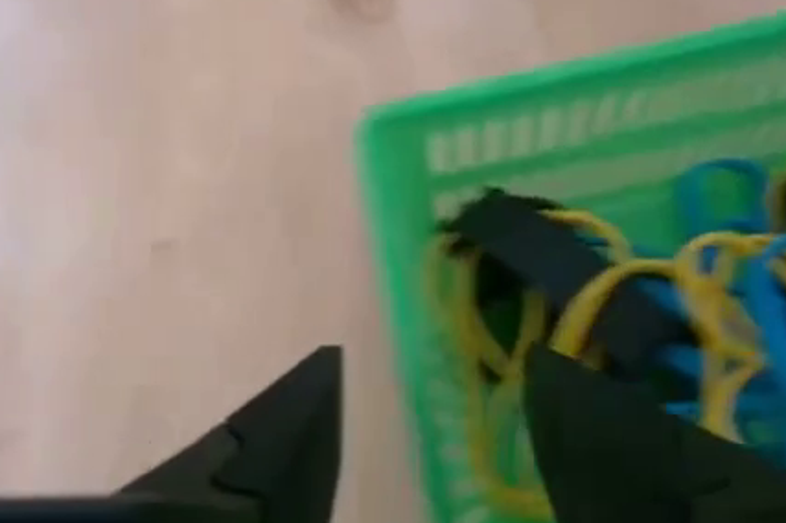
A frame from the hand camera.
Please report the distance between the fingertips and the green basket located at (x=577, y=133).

around 81 mm

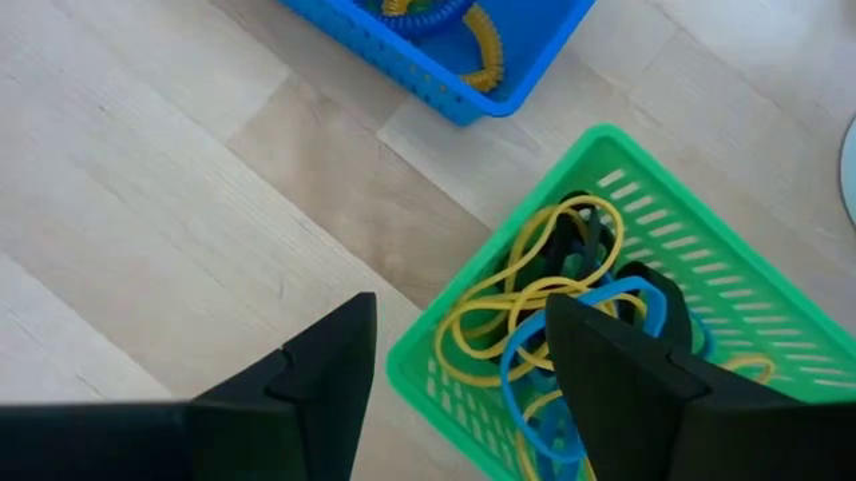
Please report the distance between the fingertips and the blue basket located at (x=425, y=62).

around 86 mm

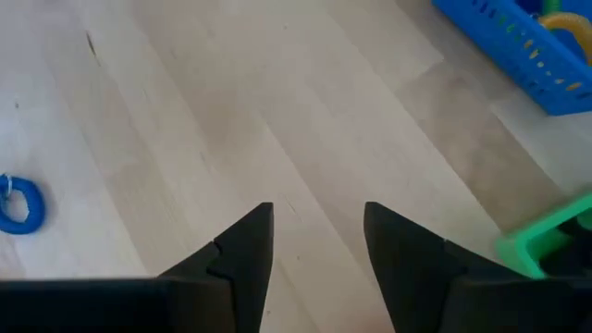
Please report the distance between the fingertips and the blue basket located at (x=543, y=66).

around 175 mm

